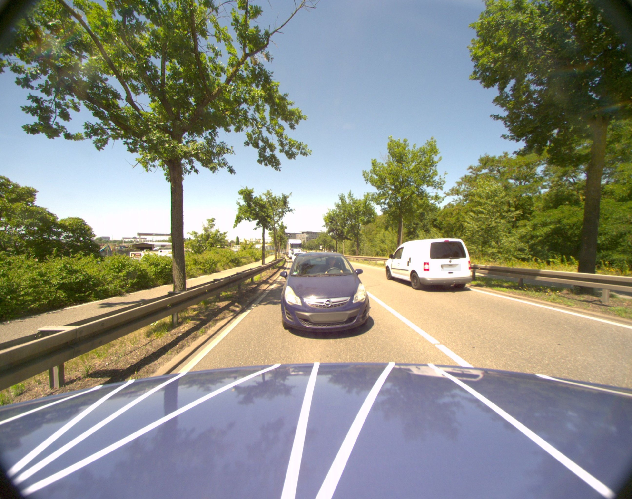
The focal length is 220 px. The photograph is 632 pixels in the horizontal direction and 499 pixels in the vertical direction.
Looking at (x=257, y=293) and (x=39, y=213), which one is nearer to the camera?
(x=257, y=293)

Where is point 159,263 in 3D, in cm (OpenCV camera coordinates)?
(-675, 51, 950)

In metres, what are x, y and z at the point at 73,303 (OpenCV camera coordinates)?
(-6.49, 1.37, 5.90)

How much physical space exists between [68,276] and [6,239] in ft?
19.0

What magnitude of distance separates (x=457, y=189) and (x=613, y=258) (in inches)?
611

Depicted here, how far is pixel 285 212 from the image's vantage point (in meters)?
29.7

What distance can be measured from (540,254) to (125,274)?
2724cm

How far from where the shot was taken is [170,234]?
5195 millimetres

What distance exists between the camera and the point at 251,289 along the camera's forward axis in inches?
356

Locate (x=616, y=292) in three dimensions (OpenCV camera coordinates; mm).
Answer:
(6169, 842, 4571)

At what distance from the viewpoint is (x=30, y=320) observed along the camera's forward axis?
491 cm

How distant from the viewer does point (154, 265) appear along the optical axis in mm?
9173

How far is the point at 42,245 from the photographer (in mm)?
10911

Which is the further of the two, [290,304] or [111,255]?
[111,255]

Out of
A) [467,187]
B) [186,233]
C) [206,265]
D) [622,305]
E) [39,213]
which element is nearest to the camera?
[622,305]

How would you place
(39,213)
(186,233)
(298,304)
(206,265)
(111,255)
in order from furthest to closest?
(186,233)
(206,265)
(39,213)
(111,255)
(298,304)

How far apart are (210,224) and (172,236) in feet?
63.4

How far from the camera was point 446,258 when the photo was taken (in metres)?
6.15

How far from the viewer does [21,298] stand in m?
4.78

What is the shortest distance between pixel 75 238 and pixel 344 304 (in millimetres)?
15922

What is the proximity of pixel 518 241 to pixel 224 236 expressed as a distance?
27.6 metres

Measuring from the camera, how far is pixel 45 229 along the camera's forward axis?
9.97 metres

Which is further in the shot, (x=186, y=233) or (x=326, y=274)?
(x=186, y=233)
